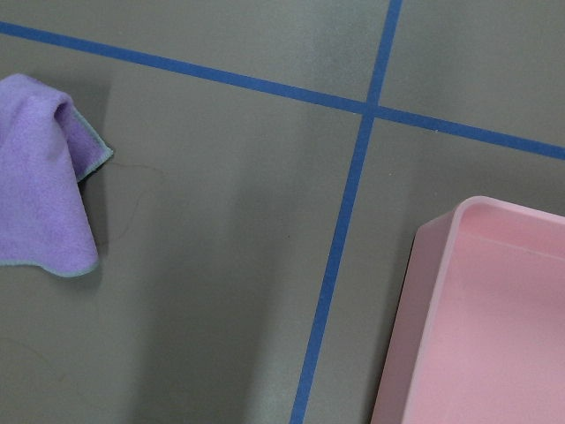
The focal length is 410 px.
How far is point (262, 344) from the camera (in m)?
0.33
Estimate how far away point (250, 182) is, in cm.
33.5
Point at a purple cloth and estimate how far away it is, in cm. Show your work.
Pixel: (40, 203)
Edge pixels: (56, 89), (56, 275)
Apparent size = 275 - 89 = 186 px
Real size ≈ 13.6 cm
Depth = focal length * real size / apparent size = 410 * 13.6 / 186 = 30.0 cm
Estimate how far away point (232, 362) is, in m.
0.33
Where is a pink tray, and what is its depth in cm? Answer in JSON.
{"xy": [477, 328], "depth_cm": 31.7}
